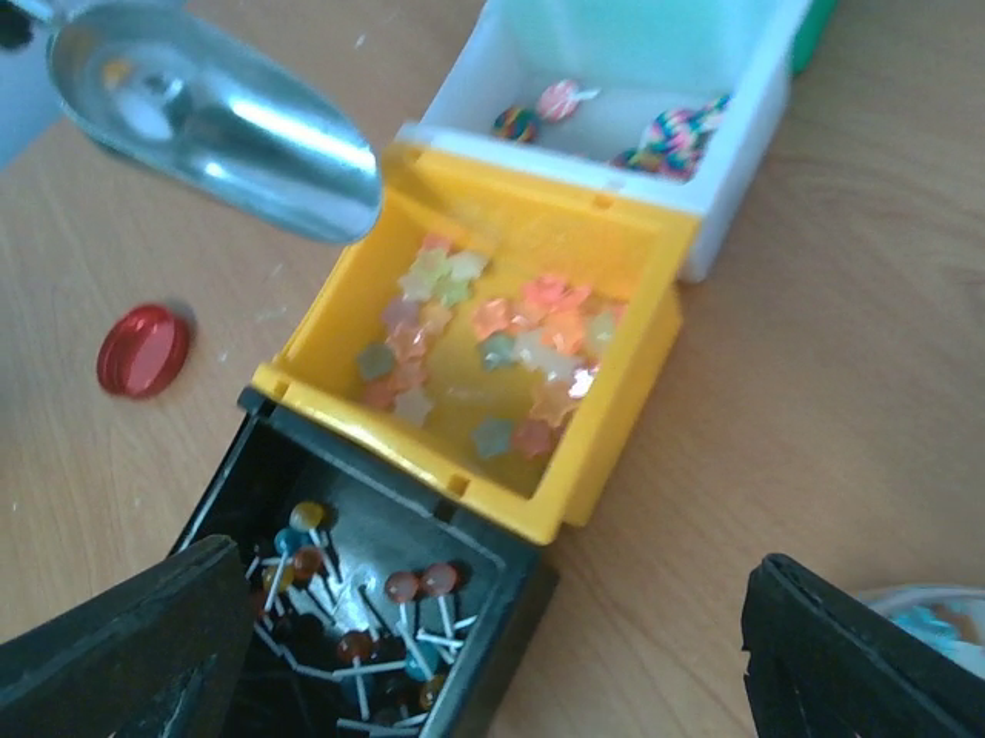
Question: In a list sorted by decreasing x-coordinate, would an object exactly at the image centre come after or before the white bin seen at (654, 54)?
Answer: after

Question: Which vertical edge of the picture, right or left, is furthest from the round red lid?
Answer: right

